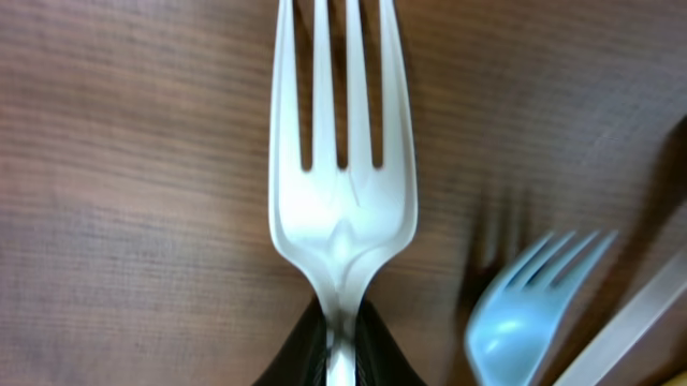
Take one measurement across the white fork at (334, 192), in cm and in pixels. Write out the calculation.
Physical span ≈ 3.4 cm
Edges: (269, 192), (415, 192)
Apparent span = 415 − 269 = 146 px
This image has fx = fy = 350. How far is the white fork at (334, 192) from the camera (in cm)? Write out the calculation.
Distance = focal length × physical span ÷ apparent span = 350 × 3.4 ÷ 146 = 8.2 cm
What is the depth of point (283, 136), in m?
0.075
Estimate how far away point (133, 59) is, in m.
0.067
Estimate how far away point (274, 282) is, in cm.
9.1
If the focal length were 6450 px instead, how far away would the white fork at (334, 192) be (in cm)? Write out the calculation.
Distance = focal length × physical span ÷ apparent span = 6450 × 3.4 ÷ 146 = 150.2 cm
